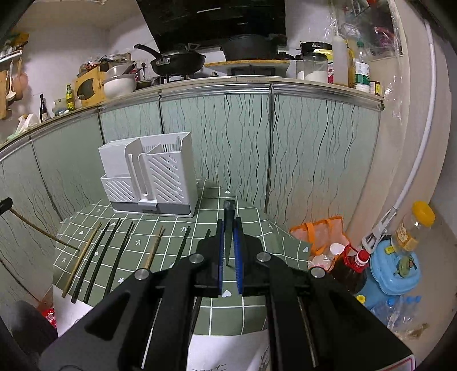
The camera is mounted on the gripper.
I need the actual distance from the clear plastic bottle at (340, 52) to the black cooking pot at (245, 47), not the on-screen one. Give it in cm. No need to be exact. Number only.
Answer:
43
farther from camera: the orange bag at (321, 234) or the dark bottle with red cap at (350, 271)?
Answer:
orange bag
